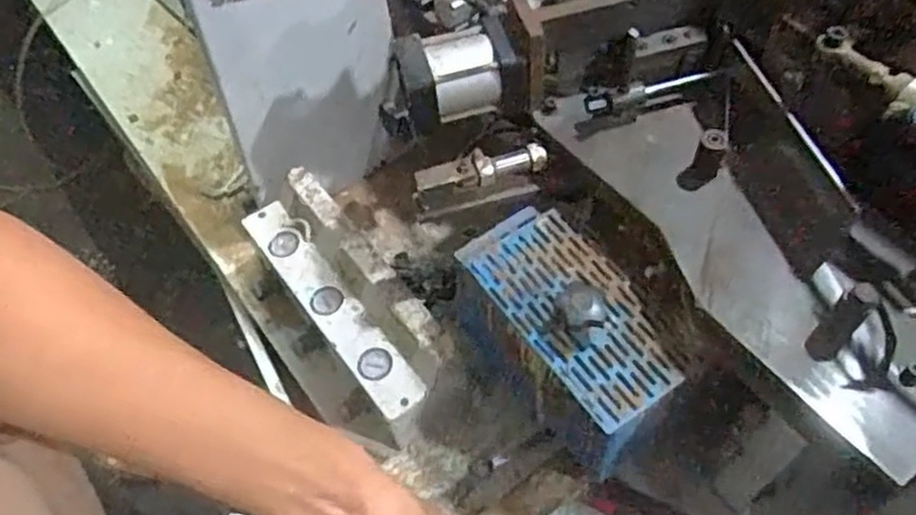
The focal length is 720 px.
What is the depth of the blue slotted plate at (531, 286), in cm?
69.8
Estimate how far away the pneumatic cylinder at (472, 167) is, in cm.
74.9
